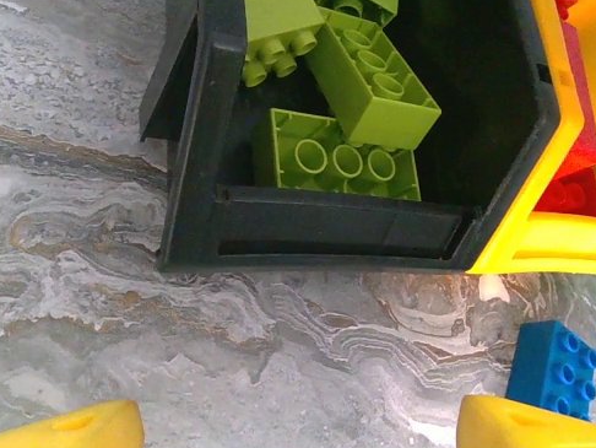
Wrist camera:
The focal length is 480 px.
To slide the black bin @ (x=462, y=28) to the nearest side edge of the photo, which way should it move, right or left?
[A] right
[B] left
A

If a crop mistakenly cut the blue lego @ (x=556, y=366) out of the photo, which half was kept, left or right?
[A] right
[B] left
B

